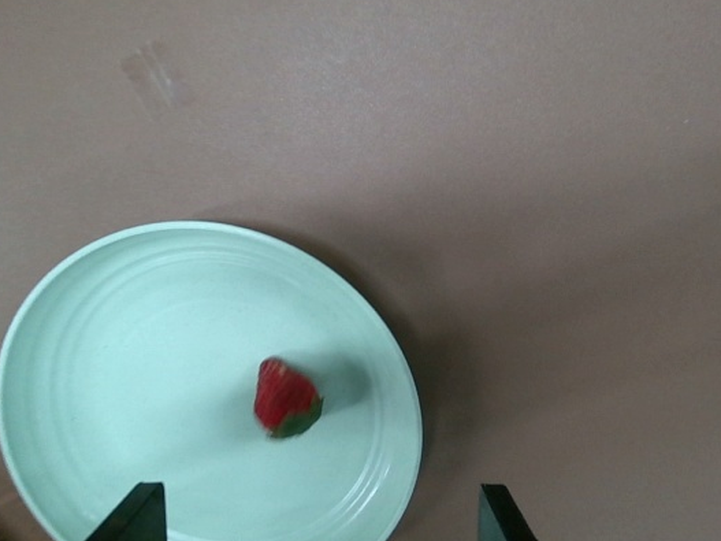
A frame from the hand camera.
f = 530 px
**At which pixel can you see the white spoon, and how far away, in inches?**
I don't see a white spoon.

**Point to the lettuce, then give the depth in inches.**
I can't tell, because I don't see any lettuce.

**distance camera the spot at (17, 200)
[inches]**
about 9.7 in

**Locate the plate and estimate the distance from the camera (inches).**
(64, 318), 9.6 in

